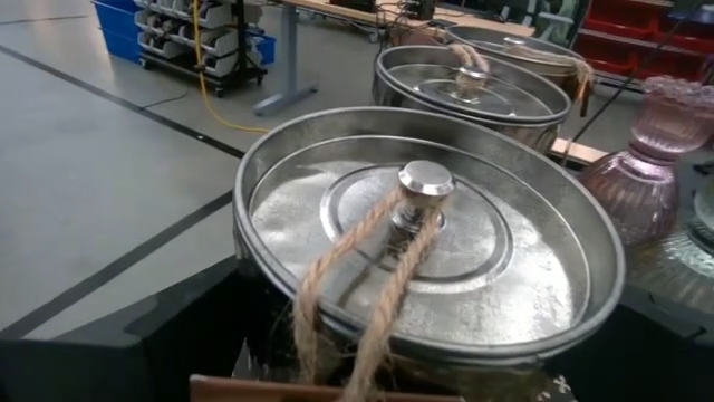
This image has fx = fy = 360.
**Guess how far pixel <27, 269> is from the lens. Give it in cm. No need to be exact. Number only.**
129

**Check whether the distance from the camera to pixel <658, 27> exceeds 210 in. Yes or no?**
No.

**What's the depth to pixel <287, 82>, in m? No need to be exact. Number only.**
2.76

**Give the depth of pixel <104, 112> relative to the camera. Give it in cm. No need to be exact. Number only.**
225

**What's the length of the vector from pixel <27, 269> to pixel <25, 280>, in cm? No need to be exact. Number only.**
5

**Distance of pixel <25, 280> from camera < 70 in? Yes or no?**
Yes.

